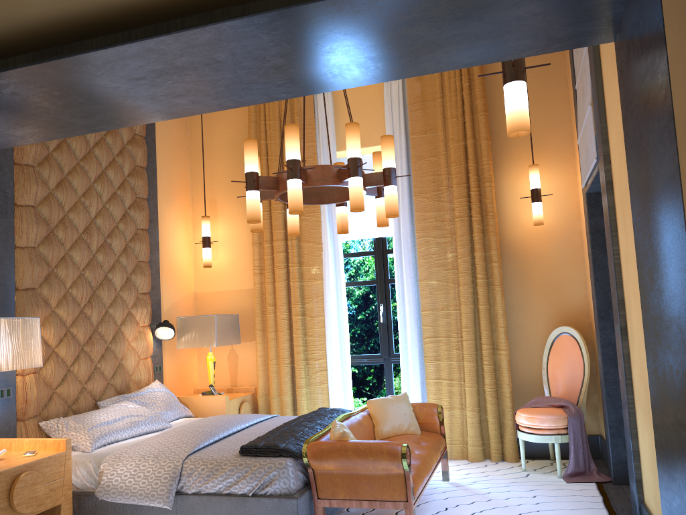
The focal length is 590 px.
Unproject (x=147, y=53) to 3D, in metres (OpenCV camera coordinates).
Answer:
(-0.57, -0.63, 1.74)

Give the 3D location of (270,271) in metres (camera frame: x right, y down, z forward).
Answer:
(-0.72, 0.02, 5.89)

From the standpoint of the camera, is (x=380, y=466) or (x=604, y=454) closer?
(x=380, y=466)

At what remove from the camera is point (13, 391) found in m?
3.96

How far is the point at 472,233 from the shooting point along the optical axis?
17.6ft

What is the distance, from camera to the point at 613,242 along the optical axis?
136 inches

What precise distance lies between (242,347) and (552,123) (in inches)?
146

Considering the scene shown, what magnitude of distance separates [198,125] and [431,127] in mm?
2584

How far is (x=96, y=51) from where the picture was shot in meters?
1.70

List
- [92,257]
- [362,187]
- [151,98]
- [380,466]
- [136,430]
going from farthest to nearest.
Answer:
[92,257] → [136,430] → [362,187] → [380,466] → [151,98]

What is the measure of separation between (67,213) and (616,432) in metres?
4.43

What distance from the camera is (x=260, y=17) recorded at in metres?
1.57

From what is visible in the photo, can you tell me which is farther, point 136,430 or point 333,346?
point 333,346

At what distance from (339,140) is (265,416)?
2.81 m

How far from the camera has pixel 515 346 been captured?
17.6 ft

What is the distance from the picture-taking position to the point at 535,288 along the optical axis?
5.35 metres

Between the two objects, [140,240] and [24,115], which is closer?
[24,115]

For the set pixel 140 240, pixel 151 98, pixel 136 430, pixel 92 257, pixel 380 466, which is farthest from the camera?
pixel 140 240

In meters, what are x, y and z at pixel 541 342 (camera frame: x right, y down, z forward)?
(1.77, 0.65, 5.31)

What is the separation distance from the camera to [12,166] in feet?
13.5

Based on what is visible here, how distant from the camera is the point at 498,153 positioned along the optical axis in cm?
552

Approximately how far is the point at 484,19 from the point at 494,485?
3700mm

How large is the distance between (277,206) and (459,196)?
1.79 m
